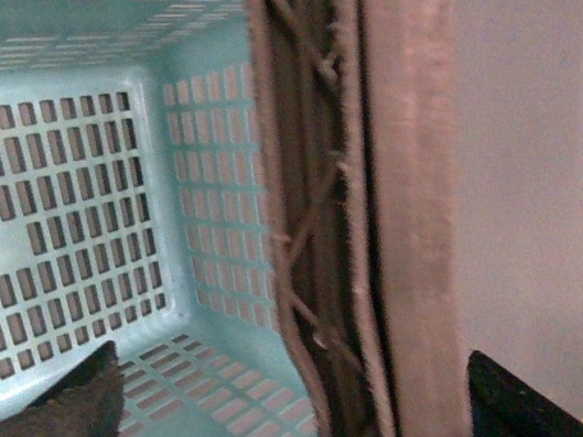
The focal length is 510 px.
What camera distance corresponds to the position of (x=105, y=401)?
0.090 meters

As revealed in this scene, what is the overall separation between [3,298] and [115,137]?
133mm

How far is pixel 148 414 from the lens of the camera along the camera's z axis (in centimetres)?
31.6

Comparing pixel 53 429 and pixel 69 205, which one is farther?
pixel 69 205

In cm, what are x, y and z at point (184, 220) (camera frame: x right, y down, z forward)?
(-8.2, 0.2, 38.6)

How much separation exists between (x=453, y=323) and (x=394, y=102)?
33mm

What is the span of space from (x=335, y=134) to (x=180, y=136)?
0.993 feet

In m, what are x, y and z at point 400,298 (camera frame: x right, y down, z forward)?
(0.016, 0.012, 0.075)

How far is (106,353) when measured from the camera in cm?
9.6

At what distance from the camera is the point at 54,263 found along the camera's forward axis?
0.334m

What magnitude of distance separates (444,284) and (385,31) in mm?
36

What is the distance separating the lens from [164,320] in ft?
1.320

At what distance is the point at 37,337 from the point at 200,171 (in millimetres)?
161

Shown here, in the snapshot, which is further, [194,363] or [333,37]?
[194,363]

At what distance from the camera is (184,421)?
0.312 m

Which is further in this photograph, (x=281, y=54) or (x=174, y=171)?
(x=174, y=171)

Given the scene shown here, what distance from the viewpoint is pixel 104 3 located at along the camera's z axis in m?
0.215

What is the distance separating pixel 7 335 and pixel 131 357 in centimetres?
9.0

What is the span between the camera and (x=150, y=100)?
0.364 m

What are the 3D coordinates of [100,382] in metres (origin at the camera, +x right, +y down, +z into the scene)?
(-0.035, 0.030, 0.088)

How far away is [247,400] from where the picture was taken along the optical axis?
33.2cm
